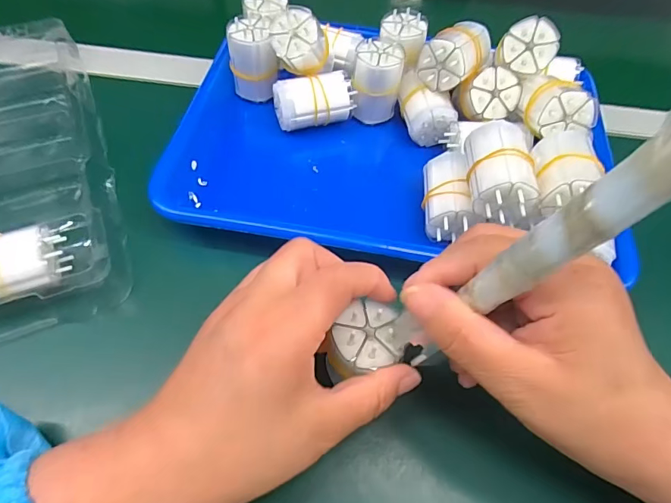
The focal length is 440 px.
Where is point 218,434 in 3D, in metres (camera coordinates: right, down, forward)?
(-0.046, 0.072, 0.174)

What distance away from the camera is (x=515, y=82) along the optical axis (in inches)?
13.15

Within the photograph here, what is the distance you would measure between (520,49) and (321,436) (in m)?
0.304

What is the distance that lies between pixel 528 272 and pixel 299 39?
0.256 metres

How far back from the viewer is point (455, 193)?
298 mm

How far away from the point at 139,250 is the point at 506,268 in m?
0.243

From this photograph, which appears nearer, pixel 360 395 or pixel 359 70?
pixel 360 395

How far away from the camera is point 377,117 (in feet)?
1.244

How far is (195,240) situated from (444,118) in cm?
21.2

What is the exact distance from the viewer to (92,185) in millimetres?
327

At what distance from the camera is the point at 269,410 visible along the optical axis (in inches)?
6.86

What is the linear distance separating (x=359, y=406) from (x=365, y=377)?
1.3 centimetres

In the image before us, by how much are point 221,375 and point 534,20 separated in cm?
32.4

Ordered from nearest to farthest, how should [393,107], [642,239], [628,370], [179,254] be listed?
[628,370], [179,254], [393,107], [642,239]

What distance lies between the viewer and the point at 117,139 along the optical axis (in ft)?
1.196

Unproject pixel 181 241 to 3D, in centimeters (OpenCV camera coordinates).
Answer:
(-11.1, -0.7, 31.8)

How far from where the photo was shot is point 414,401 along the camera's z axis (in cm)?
26.1

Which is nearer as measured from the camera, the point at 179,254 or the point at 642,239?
the point at 179,254

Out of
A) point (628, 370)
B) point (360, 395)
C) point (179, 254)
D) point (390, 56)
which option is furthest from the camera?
point (390, 56)

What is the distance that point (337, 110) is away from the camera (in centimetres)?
35.6

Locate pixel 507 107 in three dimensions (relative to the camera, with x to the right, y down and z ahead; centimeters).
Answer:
(13.2, -11.1, 33.9)

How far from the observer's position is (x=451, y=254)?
0.200 meters

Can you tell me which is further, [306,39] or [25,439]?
[306,39]
